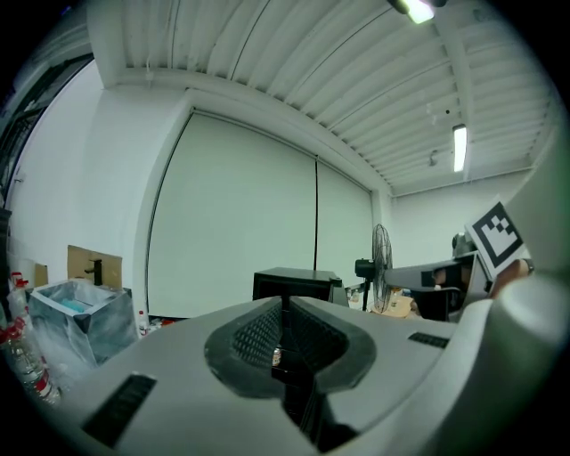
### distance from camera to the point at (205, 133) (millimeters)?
That's 1121 mm.

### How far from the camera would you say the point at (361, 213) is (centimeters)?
Around 242.4 cm.

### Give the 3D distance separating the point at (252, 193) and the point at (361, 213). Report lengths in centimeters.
I get 214.1 cm.

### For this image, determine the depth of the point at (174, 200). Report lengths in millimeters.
Roughly 964 mm from the viewpoint.

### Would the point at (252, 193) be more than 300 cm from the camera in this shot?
No

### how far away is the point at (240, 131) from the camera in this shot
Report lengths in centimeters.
132.4 cm.

